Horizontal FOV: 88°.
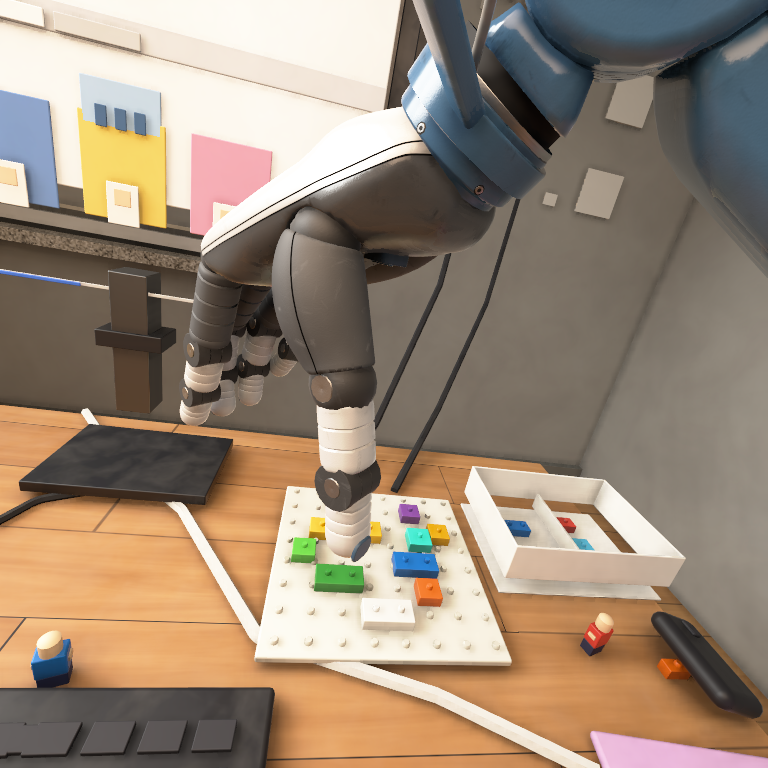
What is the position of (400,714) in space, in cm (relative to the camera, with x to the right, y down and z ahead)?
(1.7, 34.5, 41.3)

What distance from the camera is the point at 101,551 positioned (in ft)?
1.721

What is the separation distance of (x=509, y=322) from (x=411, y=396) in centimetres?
62.7

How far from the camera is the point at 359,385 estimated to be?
17.5 cm

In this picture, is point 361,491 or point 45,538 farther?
point 45,538

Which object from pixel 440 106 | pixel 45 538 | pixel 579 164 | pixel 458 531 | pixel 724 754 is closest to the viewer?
pixel 440 106

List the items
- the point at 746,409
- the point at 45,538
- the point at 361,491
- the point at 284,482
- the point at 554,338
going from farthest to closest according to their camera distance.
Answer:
1. the point at 554,338
2. the point at 746,409
3. the point at 284,482
4. the point at 45,538
5. the point at 361,491

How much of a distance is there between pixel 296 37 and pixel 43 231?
1.684 m

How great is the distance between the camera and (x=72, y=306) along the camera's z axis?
5.760 ft

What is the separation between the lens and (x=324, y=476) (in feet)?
0.622

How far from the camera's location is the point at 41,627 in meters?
0.425

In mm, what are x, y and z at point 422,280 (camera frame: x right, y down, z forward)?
(183, -492, 1877)

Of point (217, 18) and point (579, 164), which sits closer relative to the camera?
point (217, 18)

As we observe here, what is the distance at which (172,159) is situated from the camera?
0.508m

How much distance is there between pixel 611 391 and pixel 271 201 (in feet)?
8.002

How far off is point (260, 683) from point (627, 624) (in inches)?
20.15

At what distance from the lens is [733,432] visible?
61.02 inches

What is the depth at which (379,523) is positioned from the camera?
62.7 centimetres

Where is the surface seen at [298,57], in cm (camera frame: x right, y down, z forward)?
(-10.4, -39.8, 48.2)

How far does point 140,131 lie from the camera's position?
0.487 m

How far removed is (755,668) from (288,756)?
182.9 centimetres

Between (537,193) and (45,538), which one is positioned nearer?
(45,538)

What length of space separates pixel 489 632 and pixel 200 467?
51.5cm
